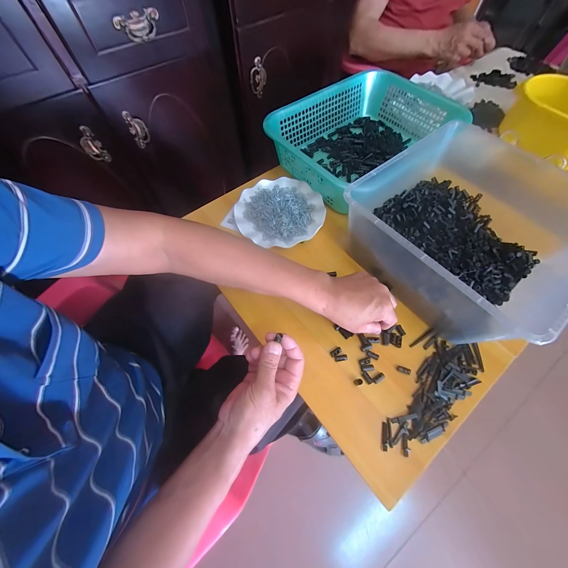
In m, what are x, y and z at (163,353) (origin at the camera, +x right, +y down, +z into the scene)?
(-0.226, 0.131, 0.459)

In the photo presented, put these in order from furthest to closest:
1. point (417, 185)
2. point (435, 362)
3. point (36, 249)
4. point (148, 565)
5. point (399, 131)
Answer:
1. point (399, 131)
2. point (417, 185)
3. point (435, 362)
4. point (148, 565)
5. point (36, 249)

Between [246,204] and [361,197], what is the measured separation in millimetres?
236

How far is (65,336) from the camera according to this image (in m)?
0.26

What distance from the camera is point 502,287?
418 millimetres

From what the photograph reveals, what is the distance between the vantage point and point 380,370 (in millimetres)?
375

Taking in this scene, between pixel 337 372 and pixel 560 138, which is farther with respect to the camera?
pixel 560 138

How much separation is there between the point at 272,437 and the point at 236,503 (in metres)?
0.12

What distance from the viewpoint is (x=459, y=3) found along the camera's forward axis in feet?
2.71

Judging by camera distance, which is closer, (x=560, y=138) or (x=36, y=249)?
(x=36, y=249)

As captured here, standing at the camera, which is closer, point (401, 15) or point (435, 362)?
point (435, 362)

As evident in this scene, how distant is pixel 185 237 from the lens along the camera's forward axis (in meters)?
0.31

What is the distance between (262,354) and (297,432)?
56.3 centimetres

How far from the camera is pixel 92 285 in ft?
1.55

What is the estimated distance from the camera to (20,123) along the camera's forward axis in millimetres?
497

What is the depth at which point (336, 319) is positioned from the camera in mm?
346

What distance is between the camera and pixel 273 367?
0.29 metres

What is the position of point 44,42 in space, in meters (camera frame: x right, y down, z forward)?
(-0.440, -0.444, 0.450)

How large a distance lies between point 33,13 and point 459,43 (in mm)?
997

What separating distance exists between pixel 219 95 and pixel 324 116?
0.28 meters

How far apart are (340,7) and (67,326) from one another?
99.8cm

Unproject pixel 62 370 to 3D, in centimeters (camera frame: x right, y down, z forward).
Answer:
(-22.9, 8.9, 25.3)

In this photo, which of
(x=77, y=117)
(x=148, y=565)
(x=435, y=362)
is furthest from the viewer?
(x=77, y=117)
